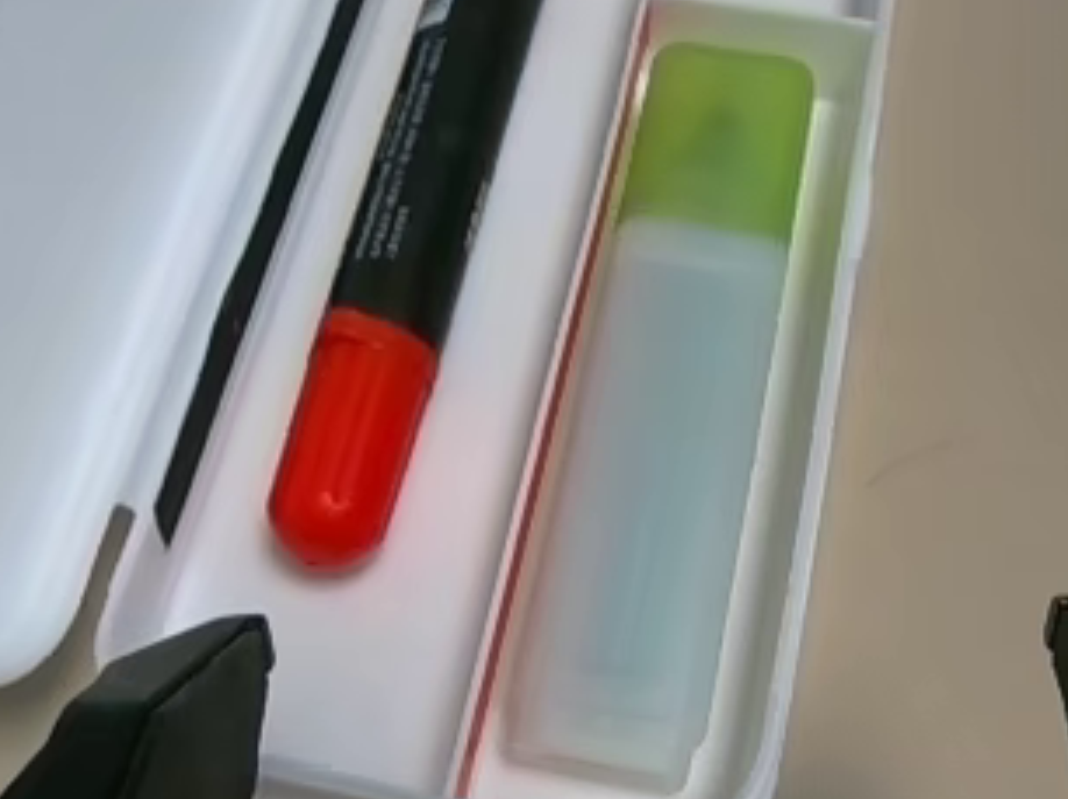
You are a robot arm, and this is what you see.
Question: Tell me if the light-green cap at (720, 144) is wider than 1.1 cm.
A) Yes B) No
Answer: A

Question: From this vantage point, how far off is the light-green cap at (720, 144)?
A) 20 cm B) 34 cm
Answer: A

